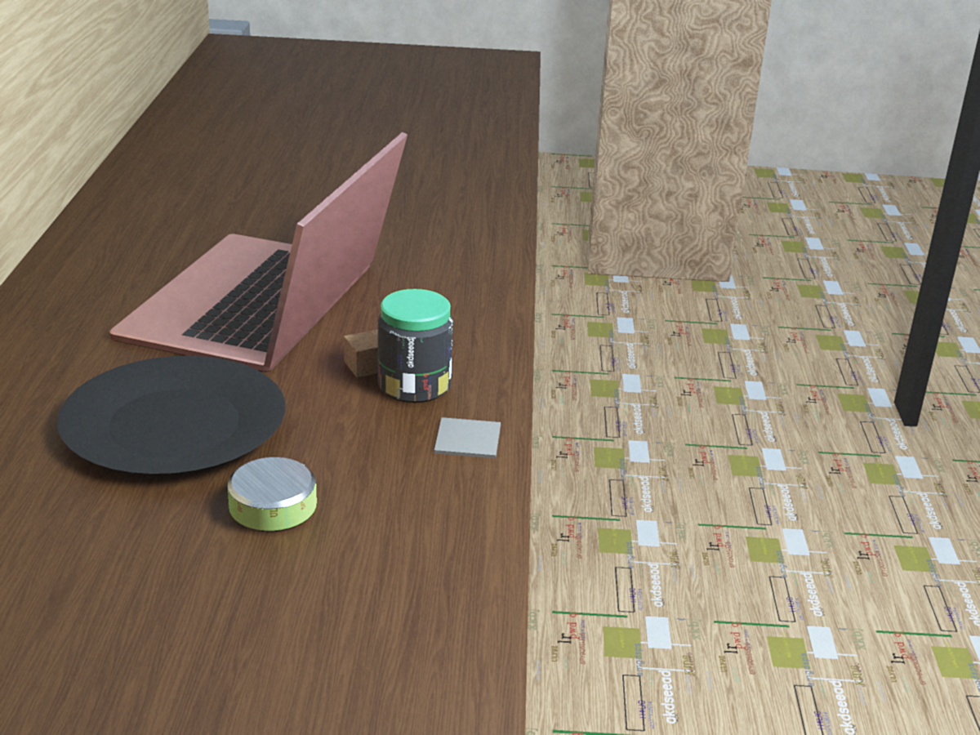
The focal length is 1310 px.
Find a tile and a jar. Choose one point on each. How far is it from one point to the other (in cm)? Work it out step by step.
Tile: pixel (468, 438), depth: about 141.2 cm
Jar: pixel (415, 345), depth: about 143.5 cm
Difference in the image plane: about 11.6 cm
Depth difference = 143.5 - 141.2 = 2.3 cm
Total distance = sqrt(difference in the image plane^2 + depth difference^2) = sqrt(11.6^2 + 2.3^2) = 11.8 cm
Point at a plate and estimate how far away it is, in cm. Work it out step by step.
Pixel: (171, 414)
Edge pixels: (57, 421), (285, 407)
Size in the image = sqrt((285 - 57)^2 + (421 - 407)^2) = 228 px
Actual size: about 23.9 cm
Depth = focal length * actual size / size in the image = 1310 * 23.9 / 228 = 137.3 cm
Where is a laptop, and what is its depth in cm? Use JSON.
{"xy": [251, 274], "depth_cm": 171.4}
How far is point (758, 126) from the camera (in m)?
4.474
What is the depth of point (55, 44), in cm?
183.4
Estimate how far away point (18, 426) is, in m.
1.401
